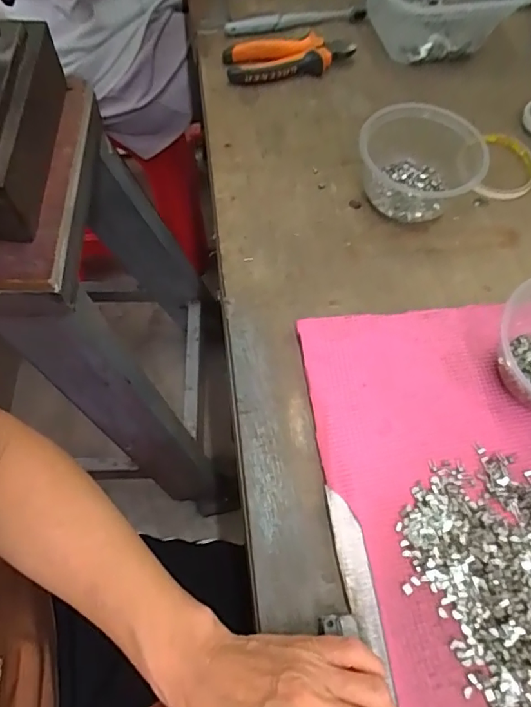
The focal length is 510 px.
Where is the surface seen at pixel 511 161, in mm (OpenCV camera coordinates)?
(261, -204, 539)

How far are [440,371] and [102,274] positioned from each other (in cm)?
97.5

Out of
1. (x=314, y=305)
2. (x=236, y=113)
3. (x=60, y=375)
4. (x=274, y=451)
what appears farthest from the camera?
(x=60, y=375)

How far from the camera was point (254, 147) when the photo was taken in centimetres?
52.0

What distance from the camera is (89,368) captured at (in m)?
0.63

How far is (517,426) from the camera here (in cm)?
39.6

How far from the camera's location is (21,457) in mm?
349

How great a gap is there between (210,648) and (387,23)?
26.47 inches

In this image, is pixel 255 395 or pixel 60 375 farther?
pixel 60 375

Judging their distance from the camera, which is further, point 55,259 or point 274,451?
point 55,259

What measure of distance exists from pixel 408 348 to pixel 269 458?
0.15 metres

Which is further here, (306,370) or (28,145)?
(28,145)

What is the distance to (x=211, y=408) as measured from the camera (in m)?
1.02

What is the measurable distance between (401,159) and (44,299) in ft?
1.28

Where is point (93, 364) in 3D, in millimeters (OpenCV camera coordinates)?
(-211, 13, 623)

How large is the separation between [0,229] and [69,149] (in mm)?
135

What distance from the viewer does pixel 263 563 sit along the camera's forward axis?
0.36 meters

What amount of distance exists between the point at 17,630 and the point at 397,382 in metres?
0.35

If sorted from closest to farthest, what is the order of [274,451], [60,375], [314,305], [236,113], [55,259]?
[274,451] < [314,305] < [55,259] < [236,113] < [60,375]

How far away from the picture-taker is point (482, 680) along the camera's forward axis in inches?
12.50

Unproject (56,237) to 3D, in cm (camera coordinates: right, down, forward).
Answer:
(-21.0, -11.6, 51.2)

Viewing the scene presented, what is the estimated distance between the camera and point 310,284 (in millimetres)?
461

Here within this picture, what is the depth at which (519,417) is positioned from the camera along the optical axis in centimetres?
39.9
